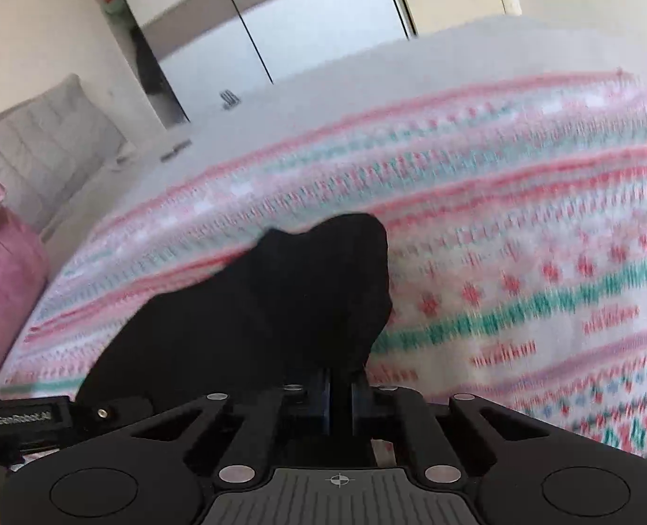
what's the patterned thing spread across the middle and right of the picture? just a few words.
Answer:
a striped, patterned blanket
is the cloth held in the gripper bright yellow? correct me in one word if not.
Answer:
black
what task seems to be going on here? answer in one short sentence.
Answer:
the gripper seems to be handling a piece of dark fabric over a bed.
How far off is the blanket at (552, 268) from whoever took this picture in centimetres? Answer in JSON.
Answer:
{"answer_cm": 19.7}
